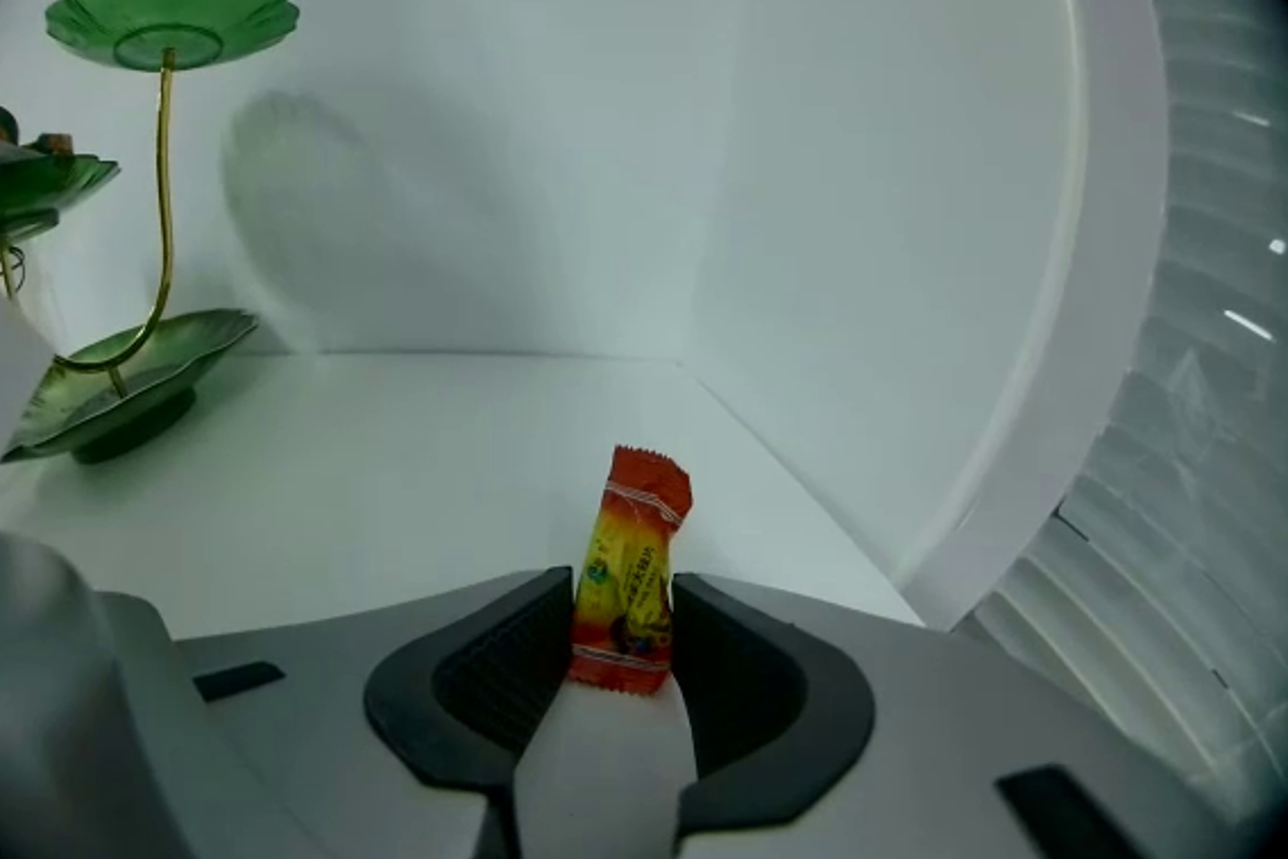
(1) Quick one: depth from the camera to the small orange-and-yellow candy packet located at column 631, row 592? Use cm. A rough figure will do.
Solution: 10 cm
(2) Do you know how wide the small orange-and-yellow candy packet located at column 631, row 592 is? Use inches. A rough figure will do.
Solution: 1 in
